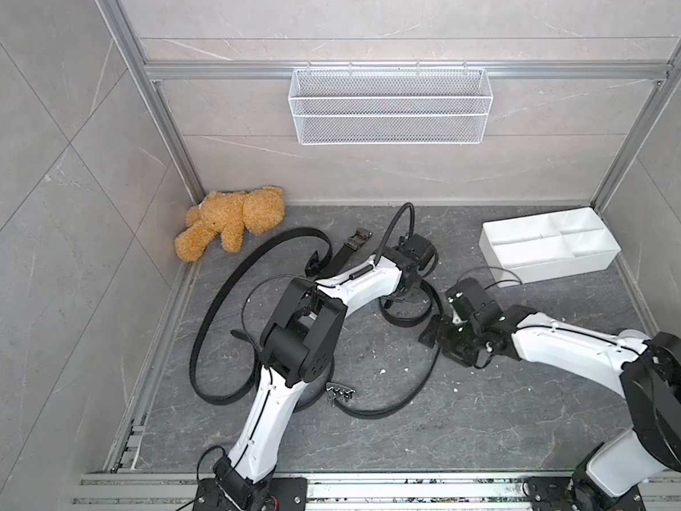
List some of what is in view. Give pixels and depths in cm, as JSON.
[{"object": "brown teddy bear", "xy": [256, 210], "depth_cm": 108.1}, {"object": "black belt with dark buckle", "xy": [324, 265], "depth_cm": 107.3}]
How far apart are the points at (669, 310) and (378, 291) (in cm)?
75.8
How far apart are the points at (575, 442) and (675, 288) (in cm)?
44.8
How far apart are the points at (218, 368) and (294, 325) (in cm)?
42.6
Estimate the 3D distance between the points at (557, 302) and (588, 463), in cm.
43.3
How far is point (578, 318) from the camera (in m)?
1.001
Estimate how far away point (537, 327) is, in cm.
61.2
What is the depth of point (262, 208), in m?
1.081
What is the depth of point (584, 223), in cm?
116.1
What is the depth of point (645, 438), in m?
0.480
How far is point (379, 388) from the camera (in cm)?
88.6
